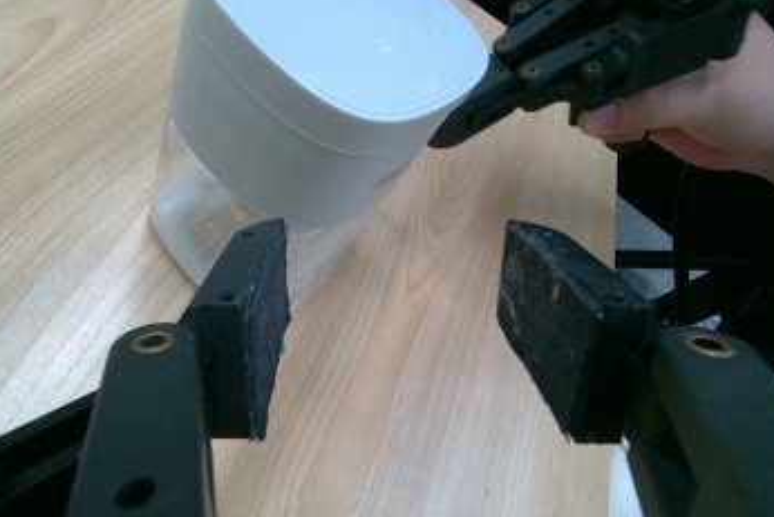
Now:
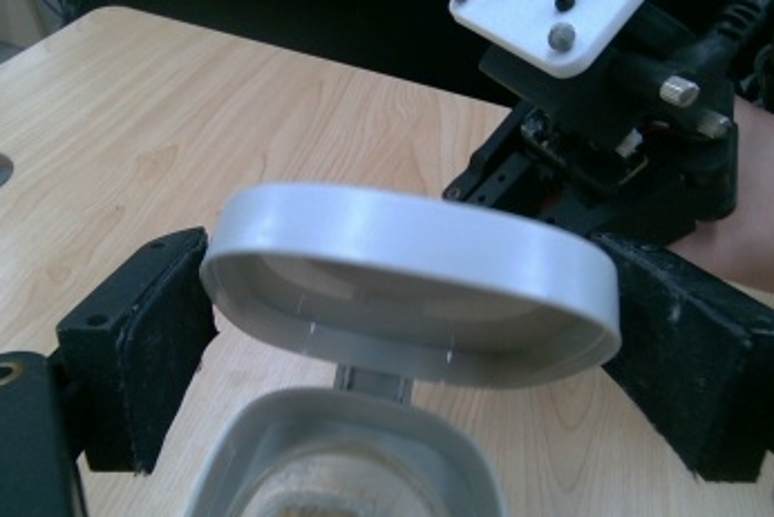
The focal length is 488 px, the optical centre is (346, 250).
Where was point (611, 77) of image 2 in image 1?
out of view
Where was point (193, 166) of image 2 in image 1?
out of view
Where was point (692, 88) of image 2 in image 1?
out of view
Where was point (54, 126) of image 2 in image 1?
out of view
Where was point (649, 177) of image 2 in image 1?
moved
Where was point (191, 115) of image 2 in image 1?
out of view
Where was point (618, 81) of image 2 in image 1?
out of view
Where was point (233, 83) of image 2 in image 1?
out of view
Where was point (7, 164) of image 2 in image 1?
out of view
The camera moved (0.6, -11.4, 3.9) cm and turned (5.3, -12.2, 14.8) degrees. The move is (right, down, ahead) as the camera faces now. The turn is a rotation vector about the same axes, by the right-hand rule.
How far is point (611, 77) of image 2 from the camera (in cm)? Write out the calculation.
Match in image 1: out of view, so can't triangulate
Depth ≈ 12.1 cm
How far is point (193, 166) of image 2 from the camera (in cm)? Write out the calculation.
Match in image 1: out of view, so can't triangulate
Depth ≈ 33.7 cm
